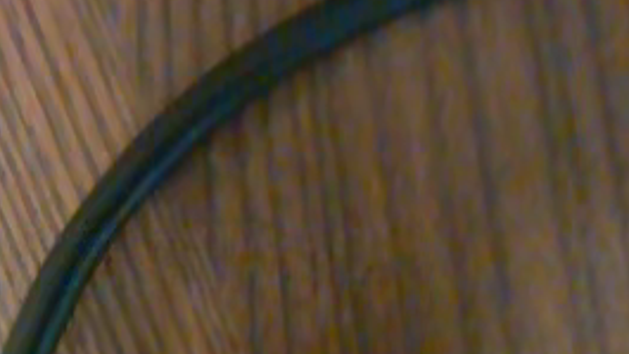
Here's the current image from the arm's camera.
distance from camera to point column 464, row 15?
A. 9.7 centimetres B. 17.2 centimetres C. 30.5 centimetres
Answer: A.
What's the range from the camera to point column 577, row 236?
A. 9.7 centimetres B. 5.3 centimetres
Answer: A.
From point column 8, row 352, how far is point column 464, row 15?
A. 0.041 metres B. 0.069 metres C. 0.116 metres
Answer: B.
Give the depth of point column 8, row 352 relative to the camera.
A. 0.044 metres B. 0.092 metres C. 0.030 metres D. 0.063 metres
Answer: B.
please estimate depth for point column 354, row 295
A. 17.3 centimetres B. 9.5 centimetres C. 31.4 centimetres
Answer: B.
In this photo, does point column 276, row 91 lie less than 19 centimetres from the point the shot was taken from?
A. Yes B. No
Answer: A.
